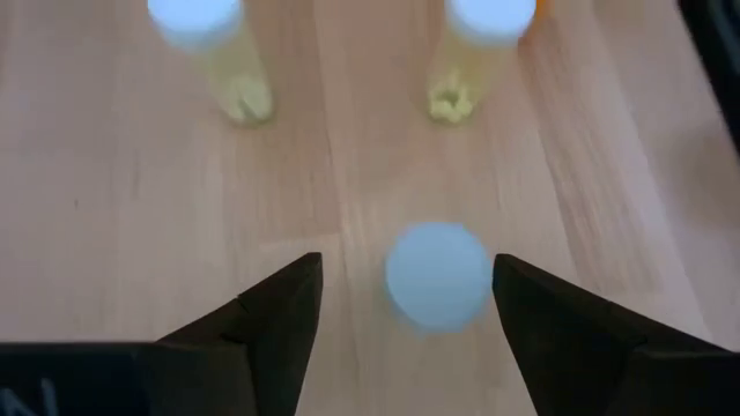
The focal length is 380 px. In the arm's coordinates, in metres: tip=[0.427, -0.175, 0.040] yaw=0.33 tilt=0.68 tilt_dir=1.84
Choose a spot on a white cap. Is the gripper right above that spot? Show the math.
White cap: pixel (436, 277)
Spot straight below the gripper: (407, 276)
Gap right in the picture ~ 0.004 m
Gap up in the picture ~ -0.004 m
Picture right, in the arm's axes = (cos(yaw), sin(yaw)) = (cos(0.33), sin(0.33)) = (0.946, 0.324)
Picture up, in the arm's axes = (-sin(yaw), cos(yaw)) = (-0.324, 0.946)
Move = gap right * picture right + gap up * picture up = 0.004 * (0.946, 0.324) + (-0.004) * (-0.324, 0.946) = (0.005, -0.002) m
New position = tip + move = (0.427, -0.175) + (0.005, -0.002) = (0.432, -0.177) m
Length of the move = sqrt(0.005**2 + (-0.002)**2) = 0.005 m
Lined up (within 0.02 m)? 0.005 < 0.02, so yes
